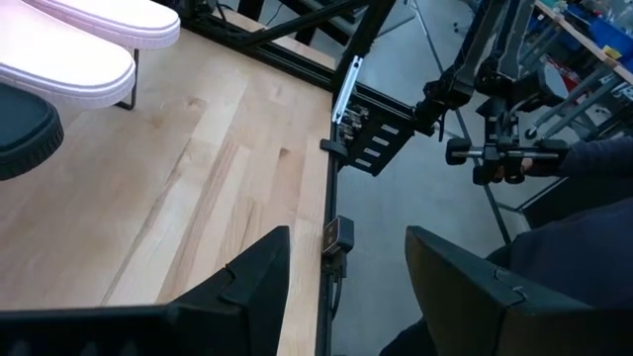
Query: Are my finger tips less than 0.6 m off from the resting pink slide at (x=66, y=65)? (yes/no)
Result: yes
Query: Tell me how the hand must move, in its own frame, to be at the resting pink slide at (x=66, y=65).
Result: 0.231 m left, 0.056 m up and 0.197 m forward
